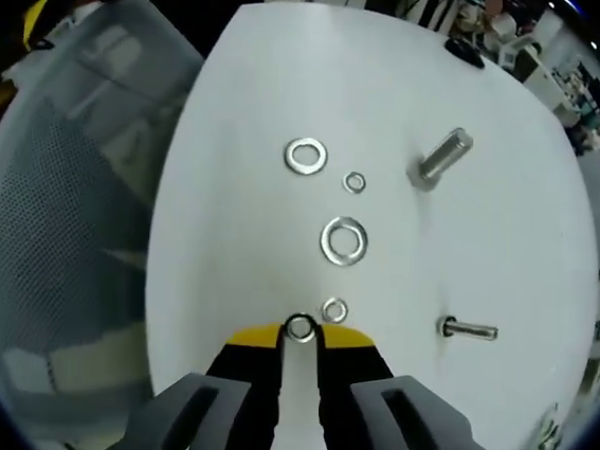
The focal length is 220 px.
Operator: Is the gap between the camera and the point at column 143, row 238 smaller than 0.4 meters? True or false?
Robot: True.
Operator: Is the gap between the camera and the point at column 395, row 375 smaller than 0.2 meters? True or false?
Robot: True.
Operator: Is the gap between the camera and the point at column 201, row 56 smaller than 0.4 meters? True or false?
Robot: True.
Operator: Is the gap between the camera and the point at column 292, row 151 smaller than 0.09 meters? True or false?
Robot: False.
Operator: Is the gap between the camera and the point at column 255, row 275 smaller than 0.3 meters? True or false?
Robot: True.
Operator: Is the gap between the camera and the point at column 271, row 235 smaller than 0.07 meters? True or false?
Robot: False.
